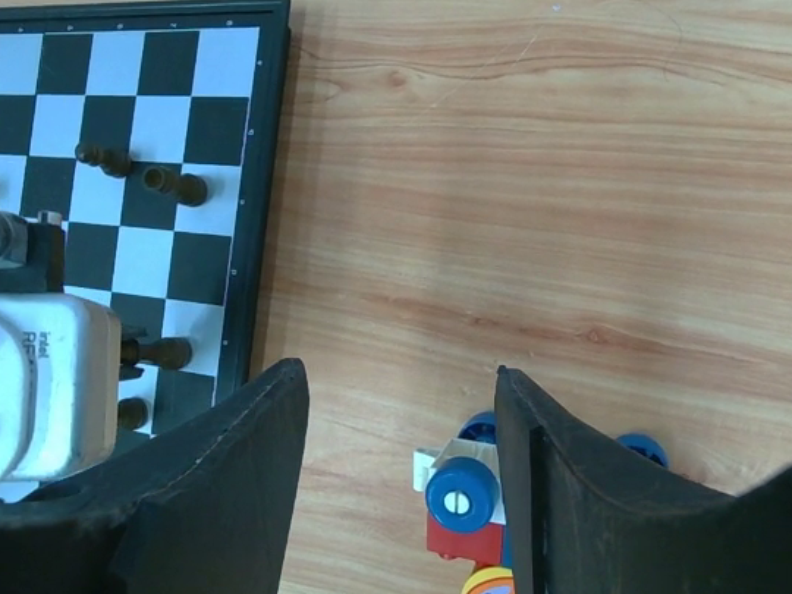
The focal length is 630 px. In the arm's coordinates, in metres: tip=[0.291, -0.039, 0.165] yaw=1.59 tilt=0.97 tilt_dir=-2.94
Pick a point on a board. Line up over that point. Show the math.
Board: pixel (147, 78)
Spot straight below the gripper: (499, 361)
Error right in the picture ≈ -0.184 m
Error up in the picture ≈ 0.152 m
Picture right, in the arm's axes = (cos(yaw), sin(yaw)) = (cos(1.59), sin(1.59)) = (-0.019, 1.000)
Picture up, in the arm's axes = (-sin(yaw), cos(yaw)) = (-1.000, -0.019)
Move = error right × picture right + error up × picture up = -0.184 × (-0.019, 1.000) + 0.152 × (-1.000, -0.019) = (-0.149, -0.187) m
New position = tip + move = (0.291, -0.039) + (-0.149, -0.187) = (0.142, -0.226) m
Distance to move = √((-0.149)² + (-0.187)²) = 0.239 m
Lined up already (within 0.02 m)? 0.239 ≥ 0.02, so no
